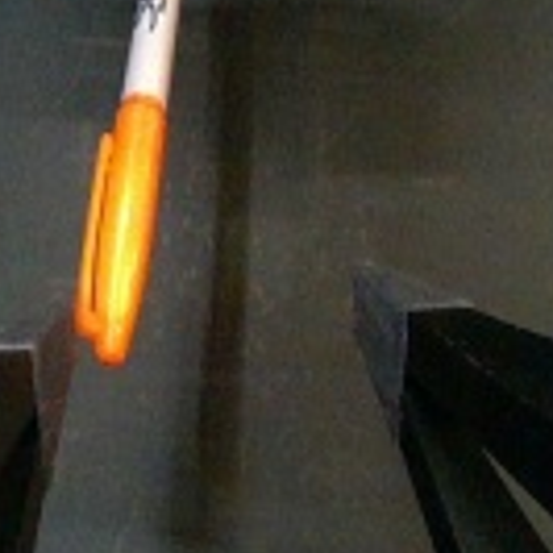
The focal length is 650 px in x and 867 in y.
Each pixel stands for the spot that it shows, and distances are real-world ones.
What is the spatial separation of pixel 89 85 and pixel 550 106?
0.182 m

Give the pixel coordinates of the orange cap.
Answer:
[114, 230]

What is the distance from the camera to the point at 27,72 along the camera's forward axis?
251 millimetres

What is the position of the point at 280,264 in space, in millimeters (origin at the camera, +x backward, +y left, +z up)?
(-245, -1, 4)

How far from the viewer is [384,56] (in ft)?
0.867

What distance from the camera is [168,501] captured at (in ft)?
0.744

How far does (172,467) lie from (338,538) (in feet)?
0.194

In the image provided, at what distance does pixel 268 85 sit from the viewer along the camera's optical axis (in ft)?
0.847

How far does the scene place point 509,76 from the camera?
10.48 inches

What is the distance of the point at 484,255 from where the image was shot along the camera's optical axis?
0.251 meters

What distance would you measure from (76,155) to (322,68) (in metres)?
0.101

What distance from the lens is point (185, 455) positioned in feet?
0.754

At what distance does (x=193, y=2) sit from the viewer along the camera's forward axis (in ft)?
0.862

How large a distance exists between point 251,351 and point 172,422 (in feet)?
0.111

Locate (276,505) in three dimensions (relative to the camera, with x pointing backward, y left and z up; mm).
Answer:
(-229, 1, -58)
